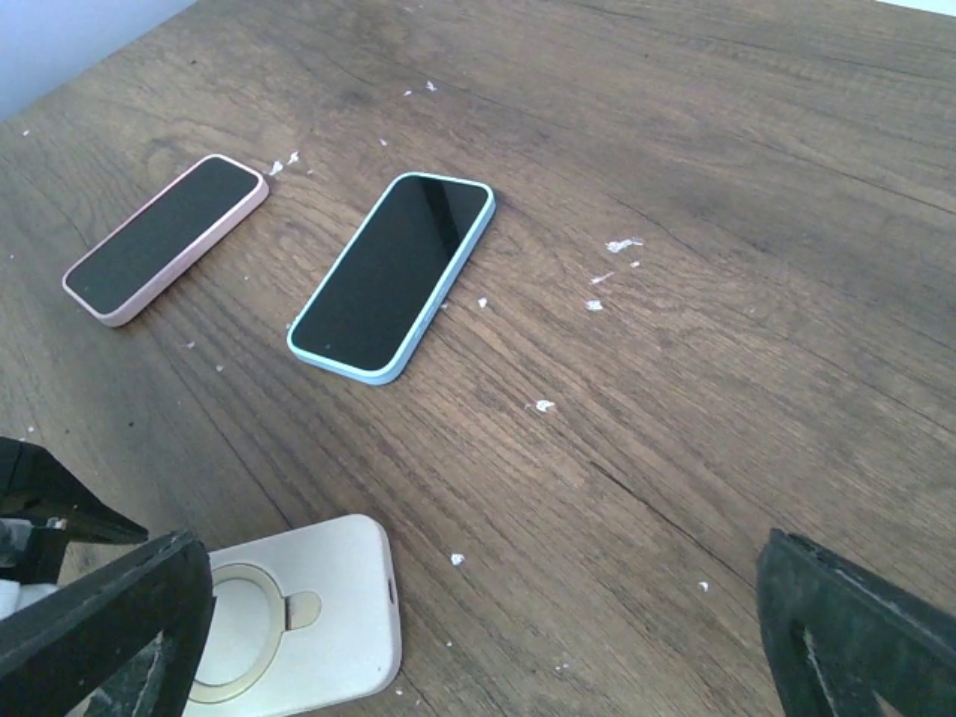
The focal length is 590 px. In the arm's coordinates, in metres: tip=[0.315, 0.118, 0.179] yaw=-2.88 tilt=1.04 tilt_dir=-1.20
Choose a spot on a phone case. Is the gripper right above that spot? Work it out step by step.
Phone case: pixel (393, 369)
Where the gripper would land: (554, 676)
Gap right in the image: about -0.077 m
Gap up in the image: about 0.146 m
Image right, in the arm's axes = (cos(yaw), sin(yaw)) = (cos(-2.88), sin(-2.88)) = (-0.966, -0.259)
Image up, in the arm's axes = (-sin(yaw), cos(yaw)) = (0.259, -0.966)
Move = gap right * image right + gap up * image up = -0.077 * (-0.966, -0.259) + 0.146 * (0.259, -0.966) = (0.112, -0.121) m
Goal = tip + move = (0.315, 0.118) + (0.112, -0.121) = (0.427, -0.003) m
Length of the move = sqrt(0.112^2 + (-0.121)^2) = 0.165 m
Lined up (within 0.02 m)? 0.165 >= 0.02, so no
